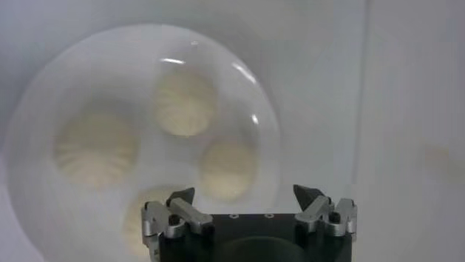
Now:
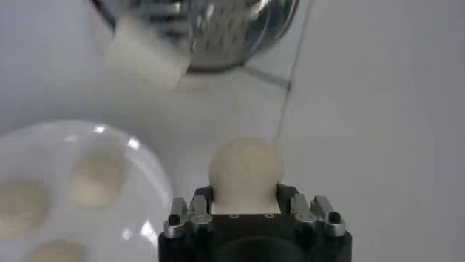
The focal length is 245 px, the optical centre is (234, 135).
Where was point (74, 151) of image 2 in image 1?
[151, 72]
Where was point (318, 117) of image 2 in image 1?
[409, 11]
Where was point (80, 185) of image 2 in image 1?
[166, 116]
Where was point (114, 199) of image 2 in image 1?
[208, 130]
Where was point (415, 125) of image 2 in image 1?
out of view
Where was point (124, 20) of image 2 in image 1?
out of view
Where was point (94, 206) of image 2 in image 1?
[188, 142]
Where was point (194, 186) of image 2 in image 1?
[290, 108]
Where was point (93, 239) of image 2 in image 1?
[194, 181]
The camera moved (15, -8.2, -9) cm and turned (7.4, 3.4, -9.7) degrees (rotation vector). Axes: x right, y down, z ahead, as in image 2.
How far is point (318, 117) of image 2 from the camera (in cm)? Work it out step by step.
Match in image 1: (409, 11)
Lens distortion: small
Corrected for the turn = (409, 11) rotated by (-7.4, -3.4, 9.7) degrees = (395, 79)
Parallax in x = 395 - 318 = 77 px
Pixels from centre = 395 - 234 = 161 px
Depth = (focal length * move right - pixels from centre * move ahead) / parallax = (245 * 15 - 161 * (-9)) / 77 = (3675 - (-1449)) / 77 = 5124 / 77 = 66.5 cm
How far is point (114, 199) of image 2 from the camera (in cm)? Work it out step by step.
Match in image 1: (208, 130)
Lens distortion: small
Corrected for the turn = (208, 130) rotated by (-7.4, -3.4, 9.7) degrees = (192, 156)
Parallax in x = 192 - 114 = 78 px
Pixels from centre = 192 - 234 = -42 px
Depth = (focal length * move right - pixels from centre * move ahead) / parallax = (245 * 15 - (-42) * (-9)) / 78 = (3675 - 378) / 78 = 3297 / 78 = 42.3 cm
